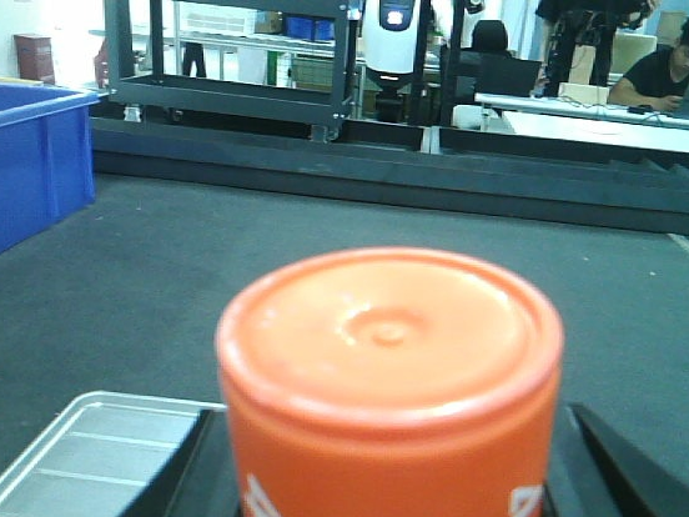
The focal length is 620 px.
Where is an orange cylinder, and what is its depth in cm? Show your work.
Position in the image: (390, 375)
Edge pixels: (230, 423), (551, 423)
Size in the image = 551 − 230 = 321 px
True size ≈ 4.1 cm
Depth = focal length × true size ÷ size in the image = 620 × 4.1 ÷ 321 = 7.9 cm
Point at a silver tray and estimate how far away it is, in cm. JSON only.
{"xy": [104, 448], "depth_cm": 47.9}
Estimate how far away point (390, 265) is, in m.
0.099
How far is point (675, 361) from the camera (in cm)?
68.8
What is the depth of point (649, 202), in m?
1.095
